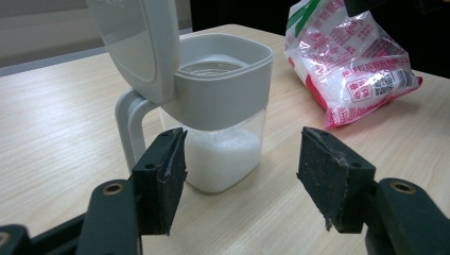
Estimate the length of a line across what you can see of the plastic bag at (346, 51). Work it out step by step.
Real size ≈ 12.3 cm
Endpoints: (300, 79), (382, 30)
Apparent size = √((382 − 300)² + (79 − 30)²) = 96 px
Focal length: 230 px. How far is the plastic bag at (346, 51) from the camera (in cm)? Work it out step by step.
Distance = focal length × real size ÷ apparent size = 230 × 12.3 ÷ 96 = 29.5 cm
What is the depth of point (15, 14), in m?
1.168
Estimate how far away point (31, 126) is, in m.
0.255
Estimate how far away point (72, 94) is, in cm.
32.0
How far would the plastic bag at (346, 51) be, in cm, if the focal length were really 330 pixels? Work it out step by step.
Distance = focal length × real size ÷ apparent size = 330 × 12.3 ÷ 96 = 42.3 cm
